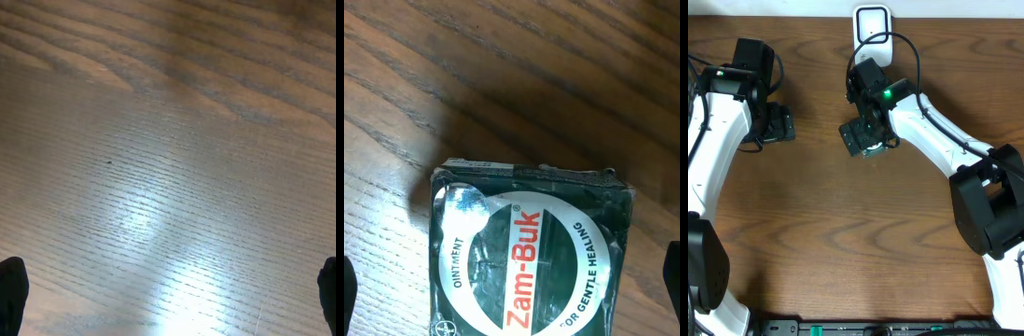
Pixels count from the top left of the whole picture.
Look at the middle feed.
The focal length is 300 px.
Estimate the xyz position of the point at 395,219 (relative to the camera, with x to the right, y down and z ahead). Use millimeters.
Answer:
(-47, 21, 121)

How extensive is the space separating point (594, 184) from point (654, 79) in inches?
1.81

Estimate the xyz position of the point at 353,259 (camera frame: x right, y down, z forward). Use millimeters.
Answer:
(-67, 39, 126)

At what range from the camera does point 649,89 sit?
0.108 m

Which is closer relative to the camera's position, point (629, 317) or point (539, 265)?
point (539, 265)

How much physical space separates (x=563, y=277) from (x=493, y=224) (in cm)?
2.8

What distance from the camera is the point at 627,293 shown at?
125mm

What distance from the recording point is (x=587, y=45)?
0.344 feet

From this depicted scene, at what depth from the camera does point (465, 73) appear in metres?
0.108

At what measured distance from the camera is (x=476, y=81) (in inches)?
4.27

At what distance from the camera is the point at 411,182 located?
0.117 m

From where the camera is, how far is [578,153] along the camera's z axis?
0.113m

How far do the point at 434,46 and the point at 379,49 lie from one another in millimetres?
20

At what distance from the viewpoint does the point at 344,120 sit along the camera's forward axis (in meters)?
0.113

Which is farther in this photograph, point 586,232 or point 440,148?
point 440,148

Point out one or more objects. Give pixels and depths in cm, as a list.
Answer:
- dark green Zam-Buk ointment pack (528, 252): 9.4 cm

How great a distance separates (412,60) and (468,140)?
0.115 feet
